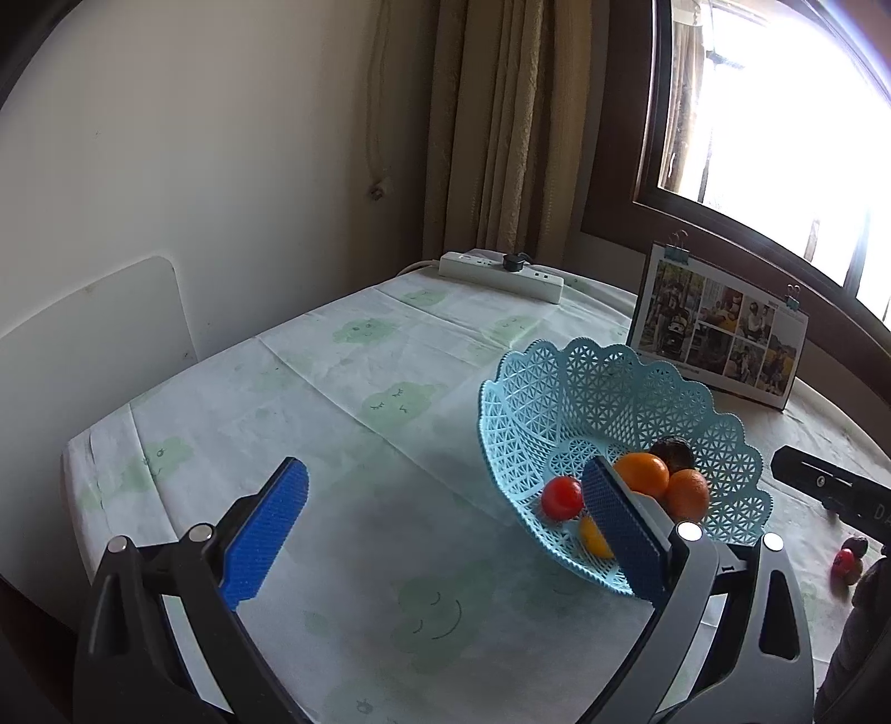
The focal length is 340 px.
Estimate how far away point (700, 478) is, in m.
0.16
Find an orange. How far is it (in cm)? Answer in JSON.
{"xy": [645, 473], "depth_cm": 17.2}
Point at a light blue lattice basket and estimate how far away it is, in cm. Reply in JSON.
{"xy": [552, 408], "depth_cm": 25.2}
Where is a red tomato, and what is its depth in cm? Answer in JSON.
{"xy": [561, 496], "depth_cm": 17.6}
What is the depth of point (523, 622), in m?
0.13
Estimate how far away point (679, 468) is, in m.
0.19
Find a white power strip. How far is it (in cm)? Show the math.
Position in the image: (527, 282)
Edges: (440, 259), (562, 289)
Size in pixels = sqrt((562 - 440)**2 + (289 - 259)**2) = 126 px
Actual size ~ 18.4 cm
Distance from the camera = focal length * actual size / size in pixels = 340 * 18.4 / 126 = 49.7 cm
